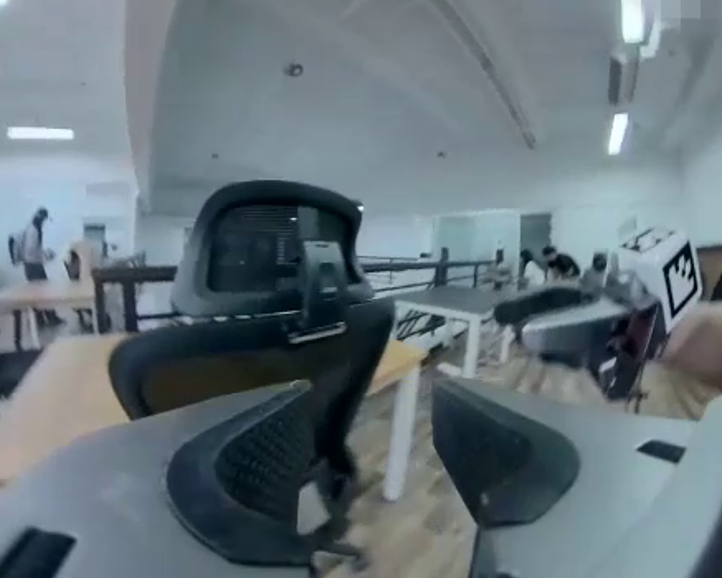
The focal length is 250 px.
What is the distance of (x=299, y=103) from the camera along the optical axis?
288.1cm

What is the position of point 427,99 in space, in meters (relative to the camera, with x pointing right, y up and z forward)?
(0.935, 2.656, 2.861)

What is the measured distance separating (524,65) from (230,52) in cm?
338.5

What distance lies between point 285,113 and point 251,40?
1345 millimetres

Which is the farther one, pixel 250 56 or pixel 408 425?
pixel 250 56

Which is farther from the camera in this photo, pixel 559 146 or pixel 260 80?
pixel 559 146

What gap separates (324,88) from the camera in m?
2.632

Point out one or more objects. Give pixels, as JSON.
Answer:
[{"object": "chair", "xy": [273, 332]}]

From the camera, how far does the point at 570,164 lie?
140.54 inches

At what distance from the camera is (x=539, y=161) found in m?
3.847

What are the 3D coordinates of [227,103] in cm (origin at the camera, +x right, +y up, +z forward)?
(-188.5, 252.1, 265.2)

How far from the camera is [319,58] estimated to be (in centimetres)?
210.3

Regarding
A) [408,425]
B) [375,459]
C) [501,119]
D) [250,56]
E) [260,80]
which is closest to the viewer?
[408,425]

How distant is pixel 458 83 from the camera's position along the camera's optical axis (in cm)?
246.9

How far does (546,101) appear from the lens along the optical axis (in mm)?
2461

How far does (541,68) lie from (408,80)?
1.675 m

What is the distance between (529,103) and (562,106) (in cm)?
54.1

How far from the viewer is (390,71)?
92.50 inches
